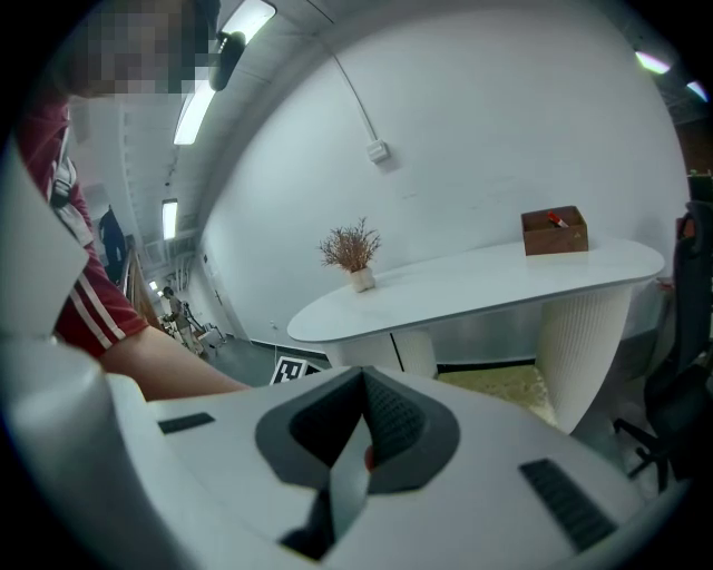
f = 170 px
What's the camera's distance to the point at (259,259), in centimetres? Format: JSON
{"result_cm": 158.6}
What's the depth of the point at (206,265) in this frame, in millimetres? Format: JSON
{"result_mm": 2930}
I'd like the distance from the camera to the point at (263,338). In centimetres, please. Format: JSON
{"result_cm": 231.0}
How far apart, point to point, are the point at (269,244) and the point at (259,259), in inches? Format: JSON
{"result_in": 11.9}
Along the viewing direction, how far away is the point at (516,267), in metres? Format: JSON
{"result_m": 0.351}
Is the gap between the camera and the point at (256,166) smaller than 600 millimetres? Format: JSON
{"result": false}
